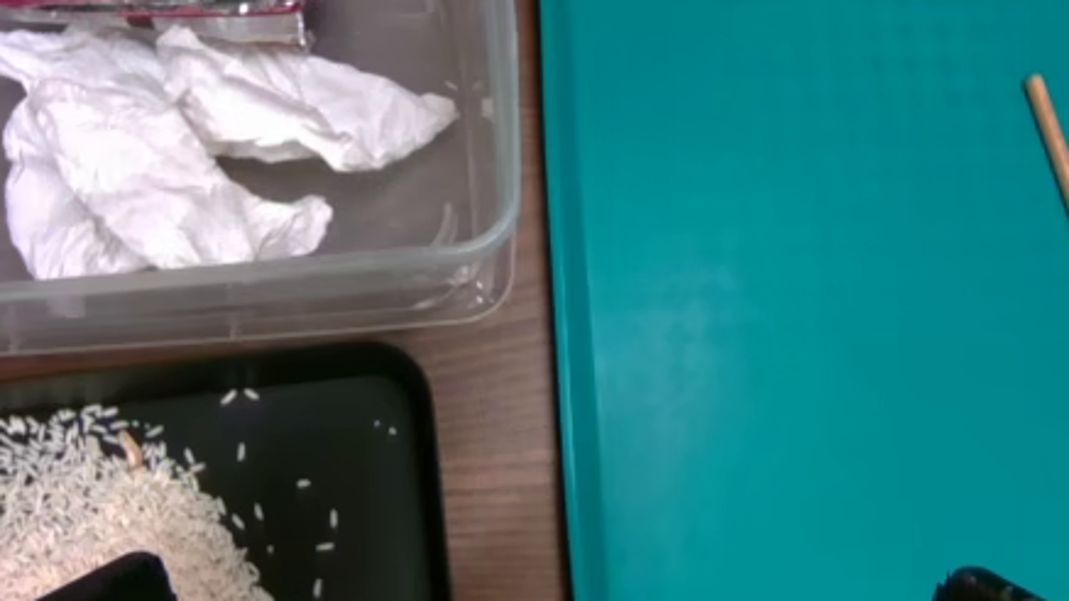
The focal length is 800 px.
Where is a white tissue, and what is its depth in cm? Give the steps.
Pixel: (280, 106)
Edge pixels: (166, 84), (432, 137)
Span in pixels = sqrt((432 - 166)^2 + (137 - 84)^2) = 271 px
True span ≈ 9.9 cm
Depth = focal length * true span / span in pixels = 800 * 9.9 / 271 = 29.2 cm
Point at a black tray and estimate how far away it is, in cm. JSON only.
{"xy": [336, 428], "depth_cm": 32.3}
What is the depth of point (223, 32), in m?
0.301
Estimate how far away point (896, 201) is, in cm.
36.8
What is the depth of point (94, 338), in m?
0.314
